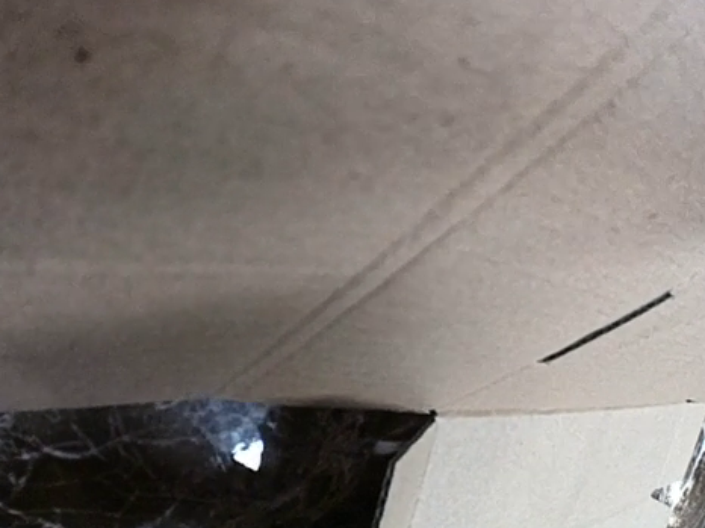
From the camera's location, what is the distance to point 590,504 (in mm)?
169

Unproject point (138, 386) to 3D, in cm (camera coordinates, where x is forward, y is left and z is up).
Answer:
(7.6, 3.4, -2.0)

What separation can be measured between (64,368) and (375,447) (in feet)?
0.224

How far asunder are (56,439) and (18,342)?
2.1 centimetres

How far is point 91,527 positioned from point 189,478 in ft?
0.068

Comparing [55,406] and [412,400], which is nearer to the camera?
[55,406]

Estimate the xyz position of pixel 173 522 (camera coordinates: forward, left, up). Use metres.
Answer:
(0.084, 0.032, -0.048)

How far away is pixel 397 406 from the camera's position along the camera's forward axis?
0.109 meters

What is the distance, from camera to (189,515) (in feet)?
0.282

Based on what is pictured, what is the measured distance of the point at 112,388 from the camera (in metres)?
0.074

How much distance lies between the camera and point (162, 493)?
8.3 centimetres

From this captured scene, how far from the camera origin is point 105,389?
2.92 inches

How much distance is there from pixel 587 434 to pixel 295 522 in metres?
0.105

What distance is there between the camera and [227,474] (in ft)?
0.295

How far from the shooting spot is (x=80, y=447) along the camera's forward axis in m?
0.074

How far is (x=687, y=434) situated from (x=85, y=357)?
0.938ft

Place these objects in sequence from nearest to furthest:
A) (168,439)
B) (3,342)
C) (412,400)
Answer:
(3,342) < (168,439) < (412,400)

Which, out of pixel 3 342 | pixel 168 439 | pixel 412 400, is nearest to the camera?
pixel 3 342

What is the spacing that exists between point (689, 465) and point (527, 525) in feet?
0.607

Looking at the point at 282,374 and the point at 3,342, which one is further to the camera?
the point at 282,374

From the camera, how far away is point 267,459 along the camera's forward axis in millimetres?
94

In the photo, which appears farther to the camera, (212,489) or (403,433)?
(403,433)

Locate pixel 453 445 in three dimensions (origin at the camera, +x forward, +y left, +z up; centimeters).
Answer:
(11.9, -2.5, -4.3)
